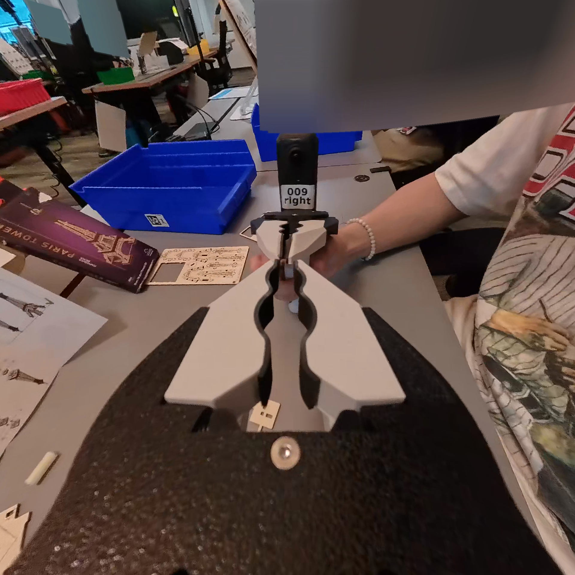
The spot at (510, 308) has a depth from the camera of 258 mm.
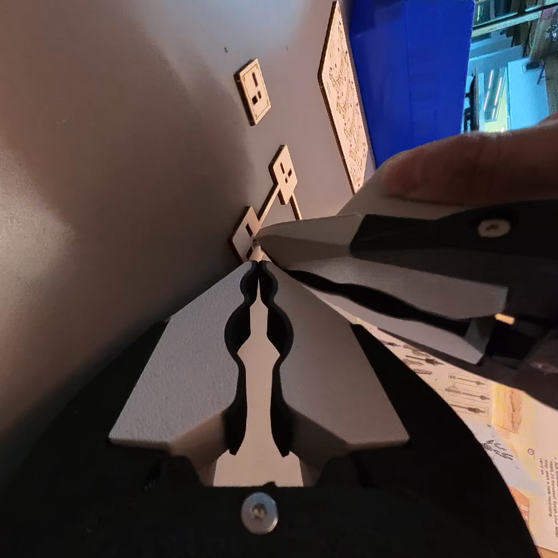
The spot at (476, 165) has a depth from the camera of 90 mm.
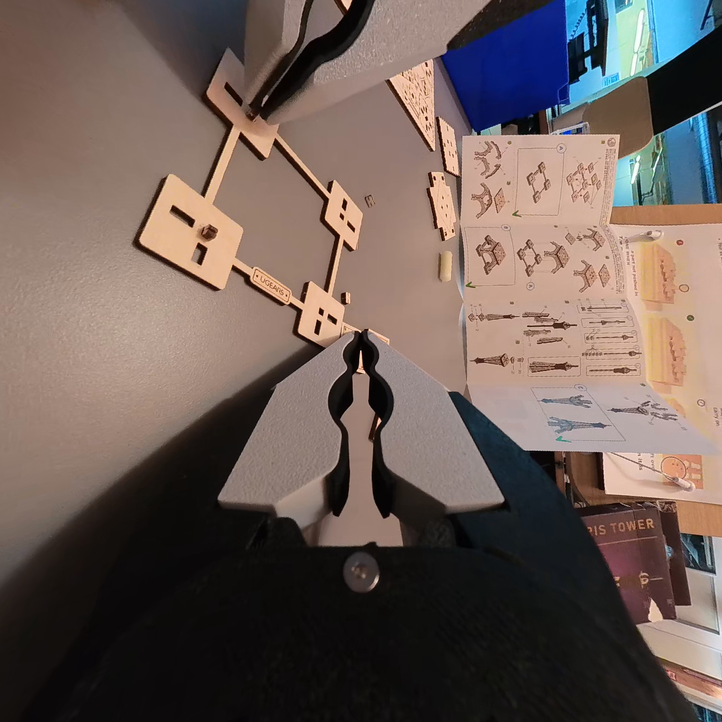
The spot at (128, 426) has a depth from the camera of 79 mm.
